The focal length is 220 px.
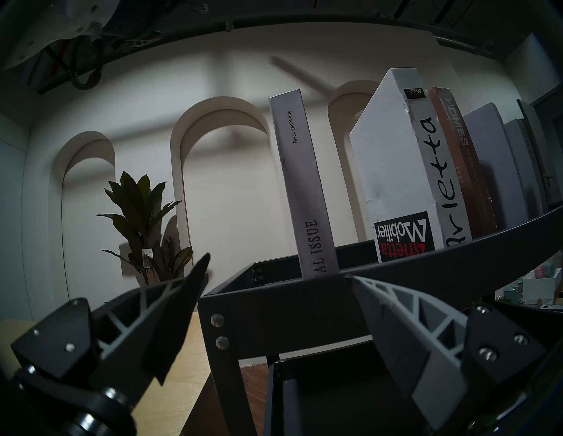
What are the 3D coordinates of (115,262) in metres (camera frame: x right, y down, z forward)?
(-1.372, 0.359, 1.643)

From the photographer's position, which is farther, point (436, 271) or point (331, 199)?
point (331, 199)

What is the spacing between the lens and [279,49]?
5.818 feet

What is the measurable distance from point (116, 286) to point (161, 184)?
101.3 cm

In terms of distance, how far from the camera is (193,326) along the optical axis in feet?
1.663

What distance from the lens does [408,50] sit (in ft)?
6.058

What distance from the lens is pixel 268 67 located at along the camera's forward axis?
1742 mm

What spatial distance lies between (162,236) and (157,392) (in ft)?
4.764

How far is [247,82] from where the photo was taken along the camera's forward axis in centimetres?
171.3

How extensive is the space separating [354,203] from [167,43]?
2347 mm

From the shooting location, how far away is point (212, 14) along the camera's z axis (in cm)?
274.3

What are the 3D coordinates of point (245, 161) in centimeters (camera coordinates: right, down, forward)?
(-28.0, -49.3, 181.7)

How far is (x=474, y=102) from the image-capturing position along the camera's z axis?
6.650 feet

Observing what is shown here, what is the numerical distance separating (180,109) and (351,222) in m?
1.645

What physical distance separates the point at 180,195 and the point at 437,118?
1755 millimetres

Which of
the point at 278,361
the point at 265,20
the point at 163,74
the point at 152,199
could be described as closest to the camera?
the point at 278,361

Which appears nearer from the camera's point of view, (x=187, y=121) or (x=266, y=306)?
(x=266, y=306)

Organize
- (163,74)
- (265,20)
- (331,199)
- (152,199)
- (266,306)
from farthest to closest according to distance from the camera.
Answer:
1. (265,20)
2. (163,74)
3. (331,199)
4. (152,199)
5. (266,306)

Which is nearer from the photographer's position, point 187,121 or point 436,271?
point 436,271

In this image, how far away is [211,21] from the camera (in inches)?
68.53

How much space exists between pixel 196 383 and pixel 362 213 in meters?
1.763

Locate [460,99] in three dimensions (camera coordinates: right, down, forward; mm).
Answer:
(1843, -1220, 1784)

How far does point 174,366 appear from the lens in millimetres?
312
